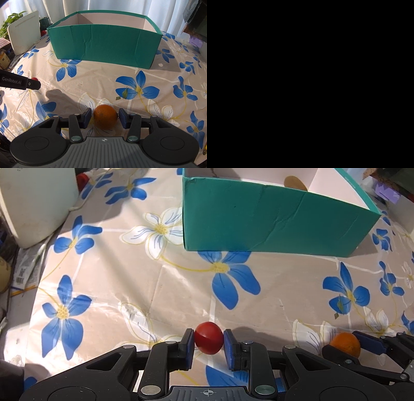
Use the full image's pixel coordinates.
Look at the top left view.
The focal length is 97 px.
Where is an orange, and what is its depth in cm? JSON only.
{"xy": [105, 117], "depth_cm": 12.3}
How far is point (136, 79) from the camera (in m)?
0.223
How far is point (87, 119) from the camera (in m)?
0.103
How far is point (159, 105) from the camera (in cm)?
18.2
